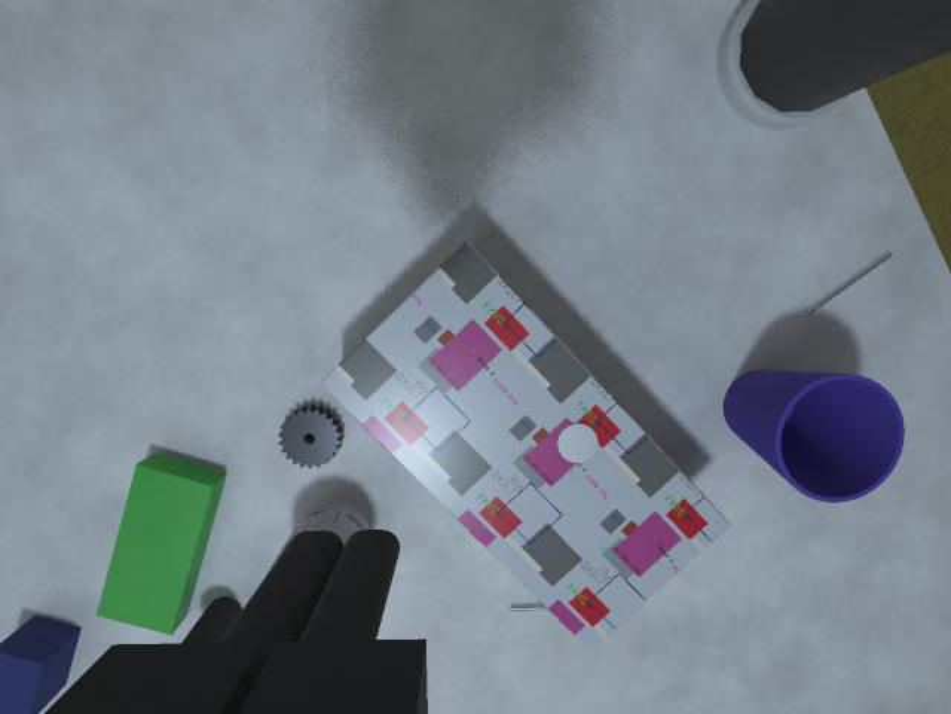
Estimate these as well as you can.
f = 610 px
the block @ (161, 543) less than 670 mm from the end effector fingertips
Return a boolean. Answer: True
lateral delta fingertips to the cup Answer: Right: 267 mm.
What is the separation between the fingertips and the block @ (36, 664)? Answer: Around 381 mm.
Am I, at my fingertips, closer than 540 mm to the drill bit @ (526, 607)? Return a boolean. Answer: True
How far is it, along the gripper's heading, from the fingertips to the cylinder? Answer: Around 240 mm.
